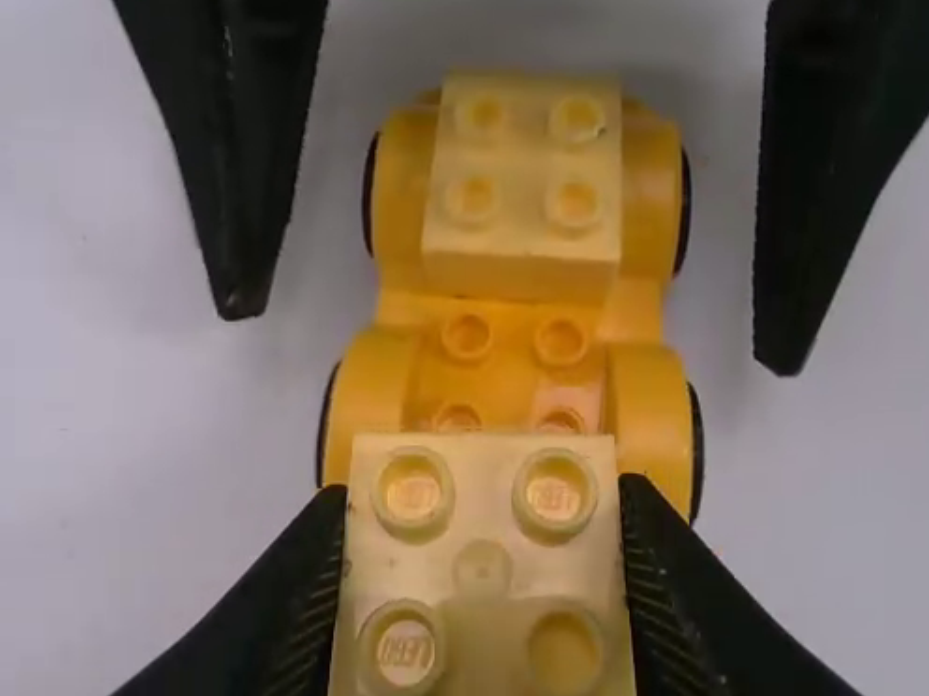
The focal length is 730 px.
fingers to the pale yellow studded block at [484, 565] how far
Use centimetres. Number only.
1.6

